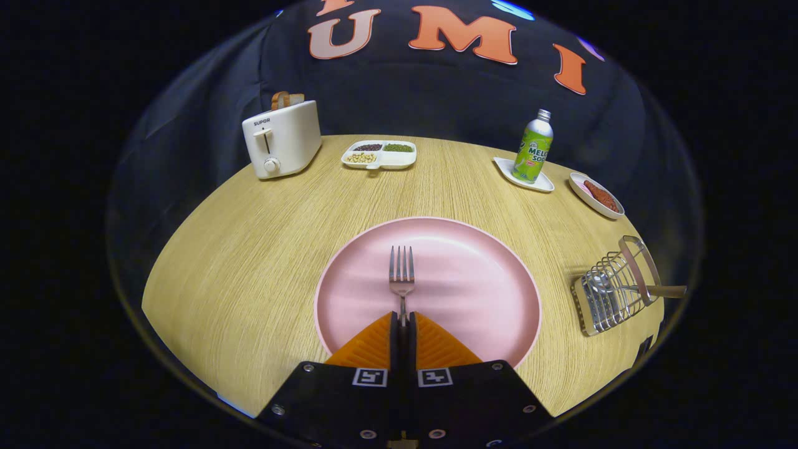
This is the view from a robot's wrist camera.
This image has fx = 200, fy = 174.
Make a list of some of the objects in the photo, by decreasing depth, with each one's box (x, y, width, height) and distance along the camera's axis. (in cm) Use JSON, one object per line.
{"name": "white oval dish", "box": [493, 157, 62, 35], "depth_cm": 38.4}
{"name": "white divided tray", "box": [341, 140, 76, 30], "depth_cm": 38.4}
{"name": "green bottle", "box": [512, 109, 41, 74], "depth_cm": 29.2}
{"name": "white toaster", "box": [242, 100, 79, 79], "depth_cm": 28.6}
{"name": "pink plate", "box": [315, 217, 227, 150], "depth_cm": 19.8}

